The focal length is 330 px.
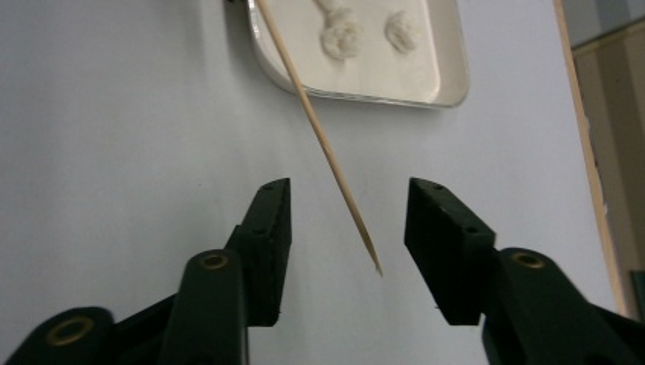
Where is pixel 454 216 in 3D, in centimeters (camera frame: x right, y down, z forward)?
(3.1, 0.8, 7.7)

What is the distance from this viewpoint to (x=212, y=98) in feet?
0.457

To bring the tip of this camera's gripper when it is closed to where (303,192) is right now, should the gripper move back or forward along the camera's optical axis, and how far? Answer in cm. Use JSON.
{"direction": "forward", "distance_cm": 4.4}

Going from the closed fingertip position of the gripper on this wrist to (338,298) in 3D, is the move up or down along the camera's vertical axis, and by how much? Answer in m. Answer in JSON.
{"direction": "down", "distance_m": 0.049}

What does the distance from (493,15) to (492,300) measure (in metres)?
0.304

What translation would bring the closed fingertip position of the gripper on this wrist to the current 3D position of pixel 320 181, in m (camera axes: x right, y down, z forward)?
(-0.010, -0.007, 0.050)

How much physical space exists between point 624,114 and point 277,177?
1.335 meters

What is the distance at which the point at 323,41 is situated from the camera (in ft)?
0.571

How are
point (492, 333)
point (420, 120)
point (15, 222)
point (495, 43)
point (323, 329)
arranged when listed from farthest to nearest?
1. point (495, 43)
2. point (420, 120)
3. point (323, 329)
4. point (15, 222)
5. point (492, 333)

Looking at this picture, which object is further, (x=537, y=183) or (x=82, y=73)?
(x=537, y=183)

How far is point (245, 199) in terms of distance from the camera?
140 millimetres

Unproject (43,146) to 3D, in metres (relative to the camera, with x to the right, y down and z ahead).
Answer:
(-0.090, -0.011, 0.106)

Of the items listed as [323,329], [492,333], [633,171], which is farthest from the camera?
[633,171]

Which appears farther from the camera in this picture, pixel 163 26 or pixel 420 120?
pixel 420 120

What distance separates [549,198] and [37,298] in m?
0.351

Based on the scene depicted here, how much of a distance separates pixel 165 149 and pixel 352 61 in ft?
0.361

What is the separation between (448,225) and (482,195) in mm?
181

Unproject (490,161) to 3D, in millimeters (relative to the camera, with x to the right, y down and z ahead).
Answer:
(128, -15, 250)

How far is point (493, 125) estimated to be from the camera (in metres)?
0.261

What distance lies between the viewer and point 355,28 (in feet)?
0.572

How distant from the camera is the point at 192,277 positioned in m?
0.061

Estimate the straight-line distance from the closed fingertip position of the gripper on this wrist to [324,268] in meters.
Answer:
0.056

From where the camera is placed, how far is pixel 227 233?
13.4cm

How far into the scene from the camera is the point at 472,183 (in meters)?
0.233

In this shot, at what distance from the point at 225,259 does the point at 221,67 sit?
10.4 cm

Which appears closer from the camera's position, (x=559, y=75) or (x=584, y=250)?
(x=584, y=250)

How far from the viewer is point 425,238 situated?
9.1cm
